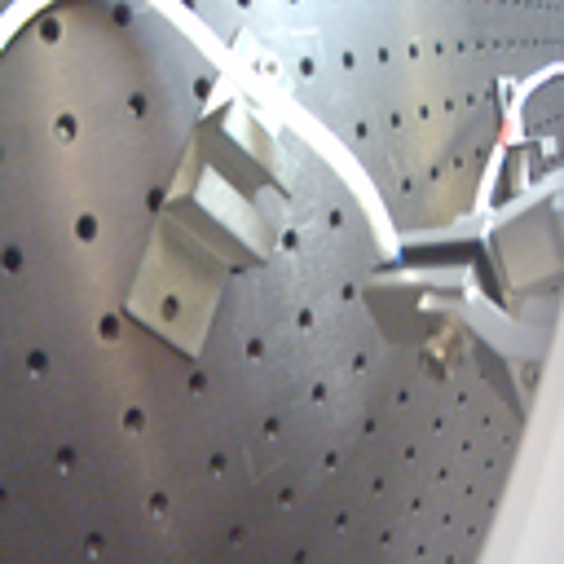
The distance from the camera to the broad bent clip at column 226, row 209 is 0.133 m.
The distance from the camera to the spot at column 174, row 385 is 0.153 m.
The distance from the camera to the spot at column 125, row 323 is 0.143 m.
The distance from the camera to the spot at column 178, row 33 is 0.151 m.
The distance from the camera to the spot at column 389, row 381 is 0.217 m.
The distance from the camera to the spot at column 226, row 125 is 0.133 m.
